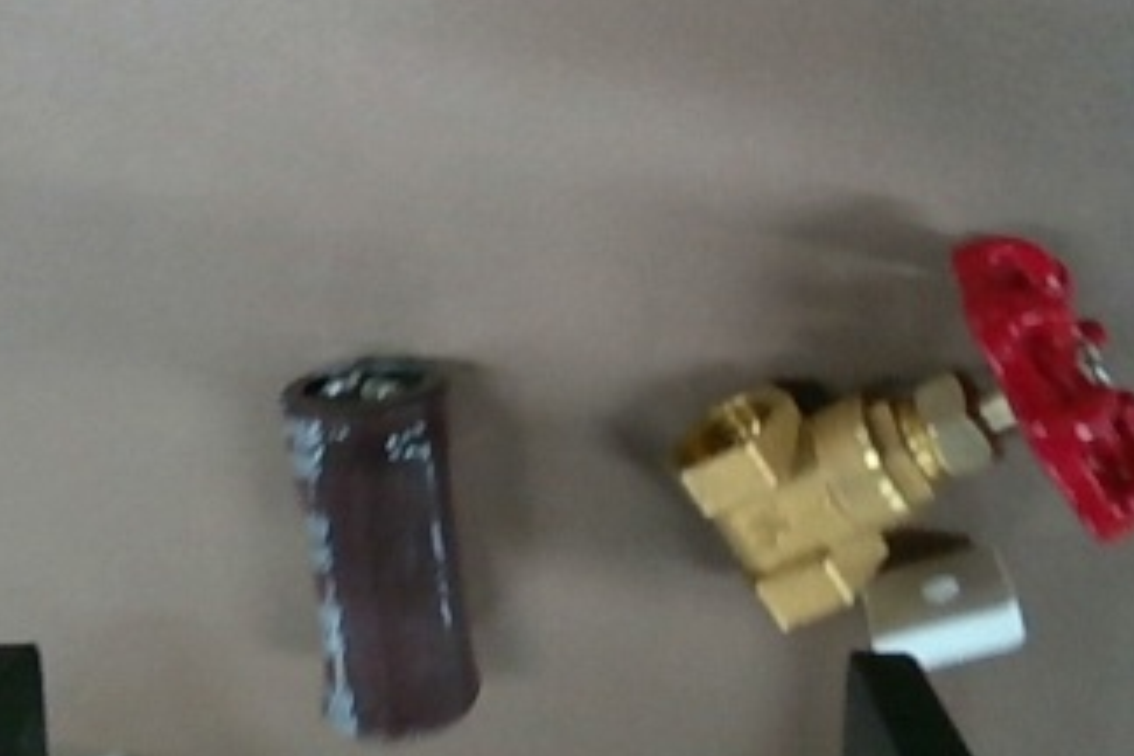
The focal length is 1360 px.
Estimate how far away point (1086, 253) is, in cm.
23.9
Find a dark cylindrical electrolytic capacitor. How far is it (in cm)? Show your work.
Location: (386, 547)
Edge pixels: (360, 358), (402, 741)
Size in pixels = √((402 - 360)² + (741 - 358)²) = 385 px
Actual size ≈ 6.7 cm
Depth = focal length × actual size / size in pixels = 1360 × 6.7 / 385 = 23.7 cm
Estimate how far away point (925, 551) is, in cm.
25.0
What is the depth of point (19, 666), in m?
0.145
